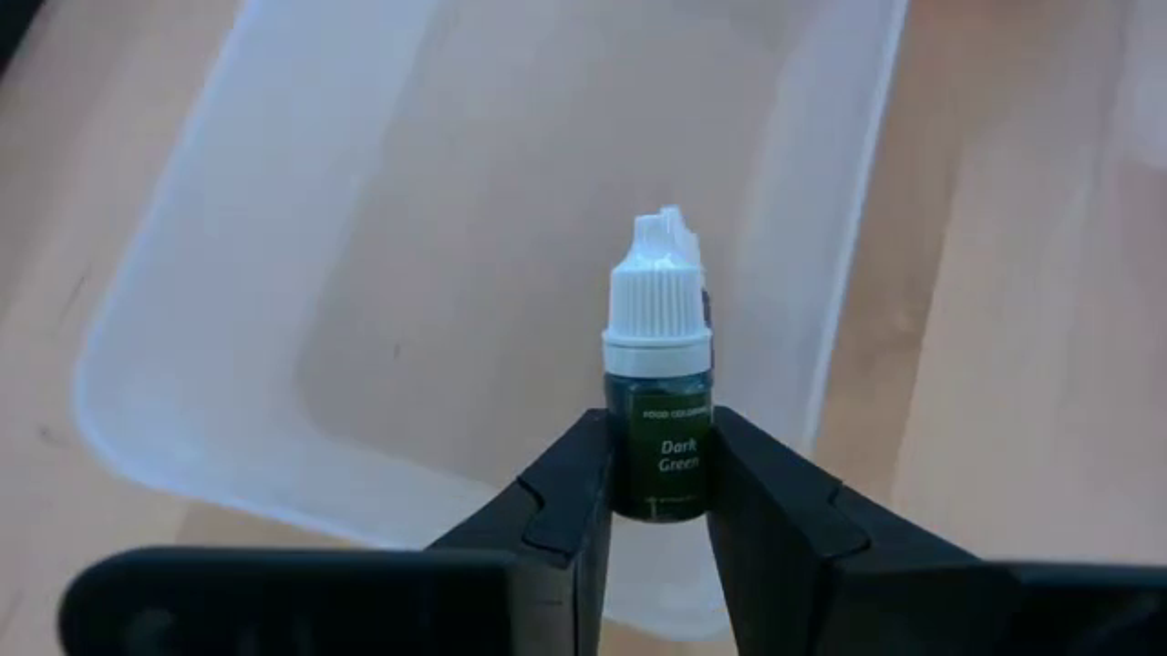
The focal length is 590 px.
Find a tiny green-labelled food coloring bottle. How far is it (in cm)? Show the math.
Pixel: (659, 336)
Edges: (652, 216), (664, 522)
Apparent size = sqrt((664 - 652)**2 + (522 - 216)**2) = 306 px
Physical size ~ 4.9 cm
Distance = focal length * physical size / apparent size = 590 * 4.9 / 306 = 9.4 cm
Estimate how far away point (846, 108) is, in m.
0.195
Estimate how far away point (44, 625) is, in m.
0.150
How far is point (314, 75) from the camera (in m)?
0.182
